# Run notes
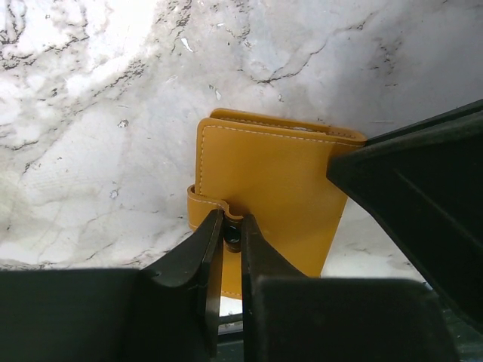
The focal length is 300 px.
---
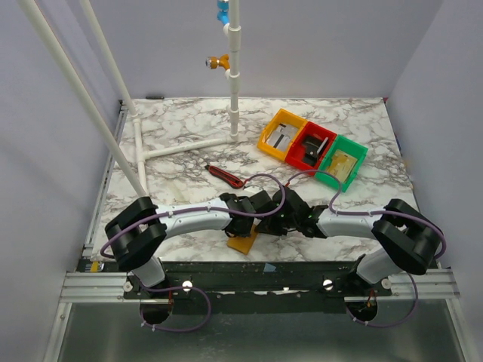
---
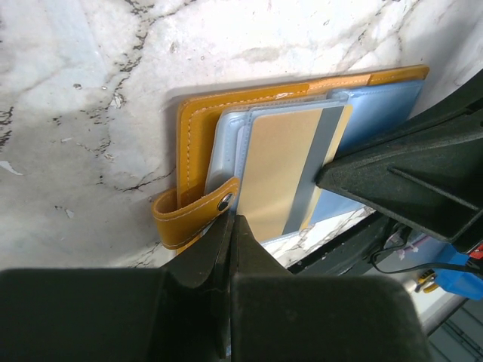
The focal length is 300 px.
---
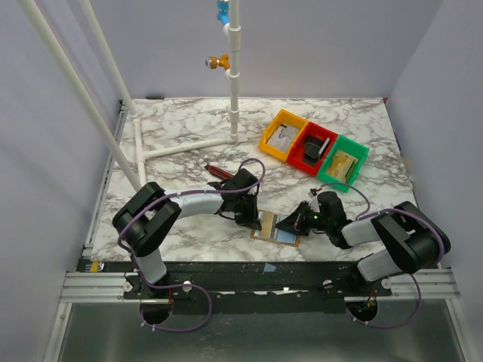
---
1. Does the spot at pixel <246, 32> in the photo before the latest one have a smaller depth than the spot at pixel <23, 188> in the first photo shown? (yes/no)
Yes.
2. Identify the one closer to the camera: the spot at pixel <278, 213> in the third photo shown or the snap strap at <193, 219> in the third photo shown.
The snap strap at <193, 219> in the third photo shown.
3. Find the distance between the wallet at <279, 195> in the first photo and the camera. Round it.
14 cm.
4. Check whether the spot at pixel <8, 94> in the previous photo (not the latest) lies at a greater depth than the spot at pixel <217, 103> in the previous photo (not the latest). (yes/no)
No.
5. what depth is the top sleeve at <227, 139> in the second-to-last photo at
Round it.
11 cm.
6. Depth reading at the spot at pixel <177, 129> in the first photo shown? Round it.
15 cm.
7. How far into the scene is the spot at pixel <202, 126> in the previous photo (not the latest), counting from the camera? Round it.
11 cm.
